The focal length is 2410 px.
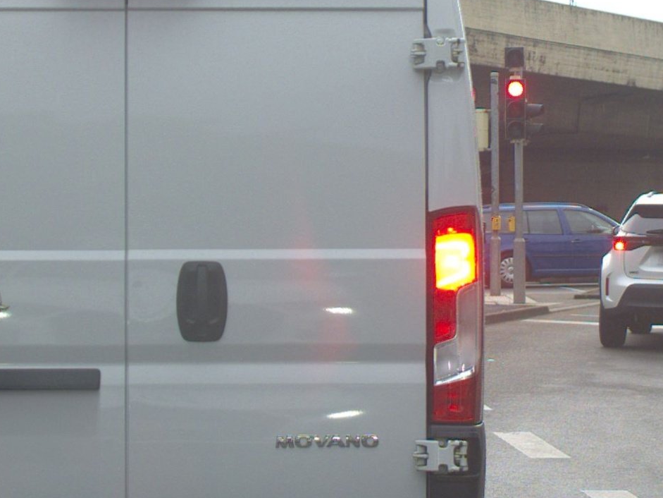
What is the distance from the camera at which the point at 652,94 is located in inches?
2519

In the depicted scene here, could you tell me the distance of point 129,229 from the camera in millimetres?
6664

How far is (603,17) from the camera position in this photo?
58517 millimetres

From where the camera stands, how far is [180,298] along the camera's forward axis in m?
6.66

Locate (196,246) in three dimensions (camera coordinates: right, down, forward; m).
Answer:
(-0.37, -0.01, 6.68)

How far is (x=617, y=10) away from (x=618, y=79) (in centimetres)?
168

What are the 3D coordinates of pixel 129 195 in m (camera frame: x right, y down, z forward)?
(-0.56, -0.15, 6.66)

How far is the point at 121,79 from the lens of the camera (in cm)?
670

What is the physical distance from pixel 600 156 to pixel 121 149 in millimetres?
66330

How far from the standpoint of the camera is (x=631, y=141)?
70.5 metres

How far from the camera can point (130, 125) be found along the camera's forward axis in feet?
21.9

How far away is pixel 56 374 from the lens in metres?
6.66

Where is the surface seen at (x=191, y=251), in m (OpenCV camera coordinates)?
(-0.39, 0.01, 6.67)

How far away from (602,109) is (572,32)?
254 inches

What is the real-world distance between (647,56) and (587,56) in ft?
9.33

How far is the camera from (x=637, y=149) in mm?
72394
